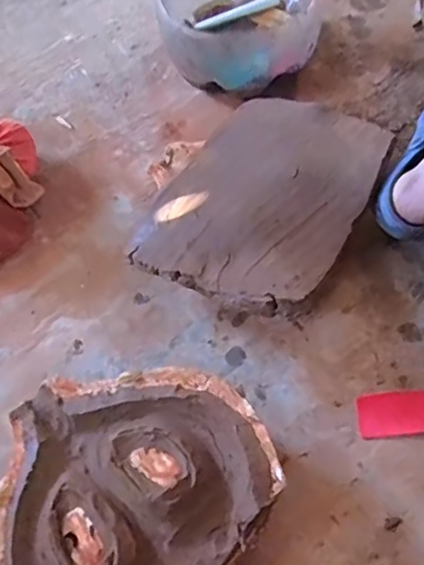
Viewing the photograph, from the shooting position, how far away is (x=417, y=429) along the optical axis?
0.592 m

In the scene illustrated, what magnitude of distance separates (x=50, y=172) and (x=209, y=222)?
0.281 meters

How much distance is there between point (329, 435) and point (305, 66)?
1.780 feet

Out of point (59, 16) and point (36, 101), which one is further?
point (59, 16)

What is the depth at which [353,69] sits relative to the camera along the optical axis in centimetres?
86.9

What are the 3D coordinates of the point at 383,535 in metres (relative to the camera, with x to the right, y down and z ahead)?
(0.163, 0.241, 0.547)

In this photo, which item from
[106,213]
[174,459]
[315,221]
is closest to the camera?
[174,459]

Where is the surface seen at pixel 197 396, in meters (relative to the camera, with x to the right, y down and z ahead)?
(-0.015, 0.113, 0.578)

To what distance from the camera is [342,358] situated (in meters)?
0.641

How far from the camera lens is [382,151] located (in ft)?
2.249

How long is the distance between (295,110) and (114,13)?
447mm

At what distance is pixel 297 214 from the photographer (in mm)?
668

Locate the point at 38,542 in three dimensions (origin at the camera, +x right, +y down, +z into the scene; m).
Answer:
(-0.158, 0.237, 0.538)

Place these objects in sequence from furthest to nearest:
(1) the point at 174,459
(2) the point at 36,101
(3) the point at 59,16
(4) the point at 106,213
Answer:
(3) the point at 59,16, (2) the point at 36,101, (4) the point at 106,213, (1) the point at 174,459

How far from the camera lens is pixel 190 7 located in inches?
36.09

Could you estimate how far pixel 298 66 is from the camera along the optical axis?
2.716 feet

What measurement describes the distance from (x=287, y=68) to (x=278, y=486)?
57.4 cm

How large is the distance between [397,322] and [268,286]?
0.168m

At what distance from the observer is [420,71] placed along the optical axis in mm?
852

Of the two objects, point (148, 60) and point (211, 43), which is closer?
point (211, 43)

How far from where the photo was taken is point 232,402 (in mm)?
567

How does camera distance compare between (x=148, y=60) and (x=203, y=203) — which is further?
(x=148, y=60)

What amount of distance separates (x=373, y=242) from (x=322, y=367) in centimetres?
17.2
